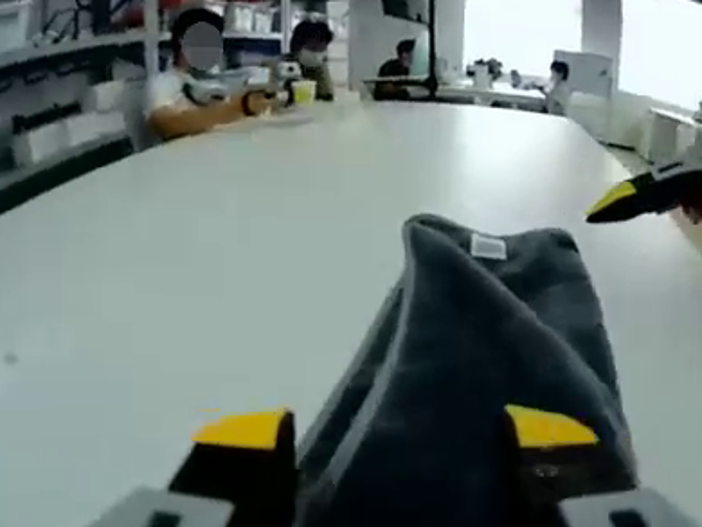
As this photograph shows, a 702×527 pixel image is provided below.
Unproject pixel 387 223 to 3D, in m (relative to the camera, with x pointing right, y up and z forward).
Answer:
(0.040, 0.043, 0.407)

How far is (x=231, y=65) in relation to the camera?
316.5 cm

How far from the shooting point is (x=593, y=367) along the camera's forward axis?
0.592ft

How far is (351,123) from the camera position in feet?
3.371

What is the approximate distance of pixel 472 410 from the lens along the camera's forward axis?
0.556ft

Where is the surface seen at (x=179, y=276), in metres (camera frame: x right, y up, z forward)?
(-0.163, -0.014, 0.331)

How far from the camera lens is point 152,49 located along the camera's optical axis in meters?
1.738

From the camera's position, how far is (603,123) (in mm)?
4286

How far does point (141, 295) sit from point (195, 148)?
0.660 meters

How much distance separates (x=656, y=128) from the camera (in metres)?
3.447

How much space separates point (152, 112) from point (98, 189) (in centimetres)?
65.8

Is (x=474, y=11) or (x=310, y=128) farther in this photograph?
(x=474, y=11)

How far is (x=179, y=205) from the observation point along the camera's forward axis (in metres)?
0.496

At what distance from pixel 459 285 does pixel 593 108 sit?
5663mm

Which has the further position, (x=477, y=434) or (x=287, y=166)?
(x=287, y=166)

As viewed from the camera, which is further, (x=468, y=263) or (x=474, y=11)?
(x=474, y=11)

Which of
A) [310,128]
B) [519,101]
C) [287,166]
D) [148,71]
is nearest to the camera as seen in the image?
[287,166]

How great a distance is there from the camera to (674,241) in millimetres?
335

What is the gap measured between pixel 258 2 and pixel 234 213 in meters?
3.608

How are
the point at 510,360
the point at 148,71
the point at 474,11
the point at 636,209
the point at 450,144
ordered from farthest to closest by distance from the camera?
the point at 474,11
the point at 148,71
the point at 450,144
the point at 636,209
the point at 510,360

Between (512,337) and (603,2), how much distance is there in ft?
19.843

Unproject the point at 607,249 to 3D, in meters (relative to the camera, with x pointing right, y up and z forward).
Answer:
(0.268, 0.012, 0.332)

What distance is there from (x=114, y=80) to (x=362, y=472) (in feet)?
9.586
